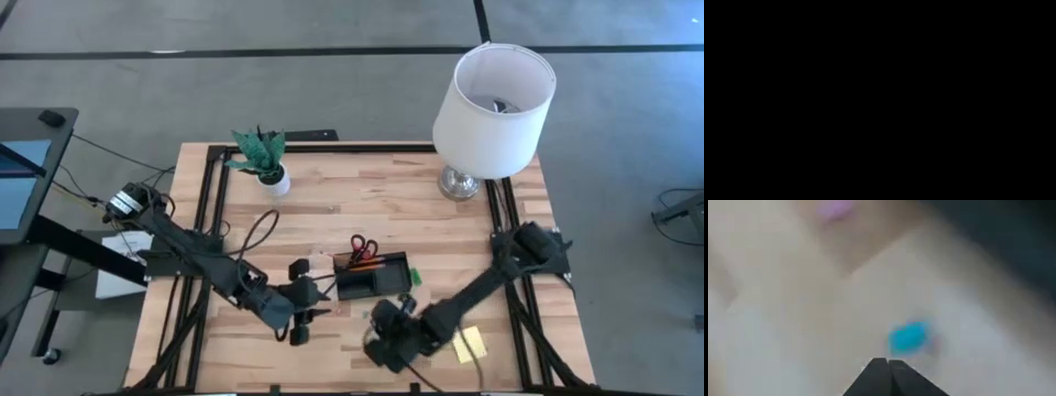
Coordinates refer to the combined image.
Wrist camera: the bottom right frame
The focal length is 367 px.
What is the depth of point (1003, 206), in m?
0.163
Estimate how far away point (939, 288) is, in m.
0.160
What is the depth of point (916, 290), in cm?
16.1
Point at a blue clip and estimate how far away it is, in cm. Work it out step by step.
Location: (909, 337)
Edge pixels: (888, 342), (929, 335)
Span in the image = sqrt((929 - 888)^2 + (342 - 335)^2) = 42 px
Actual span: about 1.7 cm
Depth = focal length * actual span / span in the image = 367 * 1.7 / 42 = 14.9 cm
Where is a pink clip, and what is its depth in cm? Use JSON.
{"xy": [835, 209], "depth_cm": 18.1}
